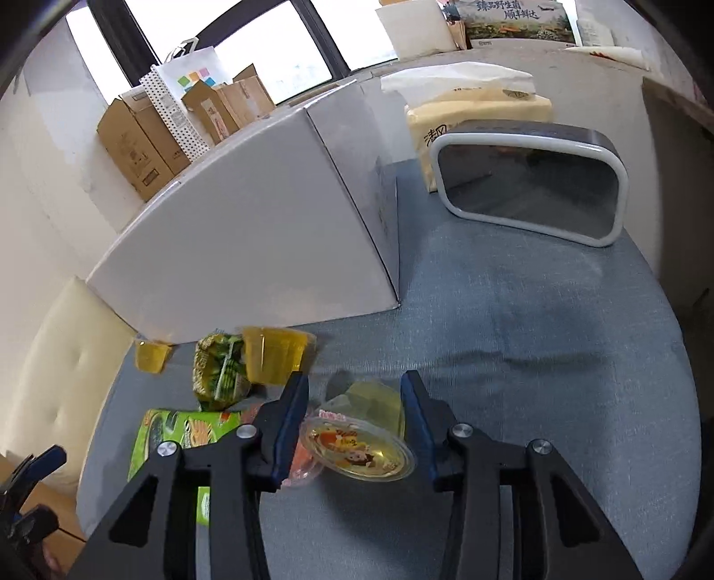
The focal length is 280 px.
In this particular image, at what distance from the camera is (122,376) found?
0.864 feet

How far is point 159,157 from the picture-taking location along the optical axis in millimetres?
591

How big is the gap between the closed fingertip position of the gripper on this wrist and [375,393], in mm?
15

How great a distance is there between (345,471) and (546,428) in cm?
8.8

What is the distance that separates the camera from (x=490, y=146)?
12.9cm

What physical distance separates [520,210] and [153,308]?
0.294m

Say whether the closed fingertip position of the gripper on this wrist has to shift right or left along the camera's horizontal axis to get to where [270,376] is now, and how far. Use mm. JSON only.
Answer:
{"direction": "left", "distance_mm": 45}

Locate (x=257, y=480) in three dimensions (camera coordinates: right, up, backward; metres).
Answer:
(-0.027, -0.049, -0.063)

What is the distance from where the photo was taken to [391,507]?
0.304 ft

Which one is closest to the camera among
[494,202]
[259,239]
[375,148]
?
[259,239]

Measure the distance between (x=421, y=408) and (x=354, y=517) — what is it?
0.061 metres

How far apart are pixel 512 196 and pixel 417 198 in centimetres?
9.8

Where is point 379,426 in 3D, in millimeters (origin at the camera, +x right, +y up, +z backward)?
(11, -46, -100)

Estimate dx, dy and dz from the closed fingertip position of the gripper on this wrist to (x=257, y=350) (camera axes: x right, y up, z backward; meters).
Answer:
(-0.051, 0.014, -0.010)

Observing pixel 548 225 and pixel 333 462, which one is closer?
pixel 333 462

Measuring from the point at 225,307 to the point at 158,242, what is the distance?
0.215 ft

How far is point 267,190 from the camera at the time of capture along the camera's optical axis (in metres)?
0.106

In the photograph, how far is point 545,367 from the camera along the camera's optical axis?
0.102m

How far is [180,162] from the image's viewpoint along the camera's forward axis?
65.8 centimetres

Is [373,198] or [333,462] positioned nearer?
[333,462]

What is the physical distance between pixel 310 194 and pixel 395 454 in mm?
110

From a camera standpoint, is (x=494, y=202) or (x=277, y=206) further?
(x=494, y=202)

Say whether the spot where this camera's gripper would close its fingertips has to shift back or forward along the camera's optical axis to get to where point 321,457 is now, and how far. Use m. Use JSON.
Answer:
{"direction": "back", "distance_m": 0.024}

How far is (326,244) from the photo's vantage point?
127 millimetres

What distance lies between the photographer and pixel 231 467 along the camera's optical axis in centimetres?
5.9

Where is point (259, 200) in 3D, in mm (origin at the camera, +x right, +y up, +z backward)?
(-41, 48, -110)

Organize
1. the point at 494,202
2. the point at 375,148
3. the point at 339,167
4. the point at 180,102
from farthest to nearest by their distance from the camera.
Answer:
the point at 180,102 → the point at 375,148 → the point at 494,202 → the point at 339,167
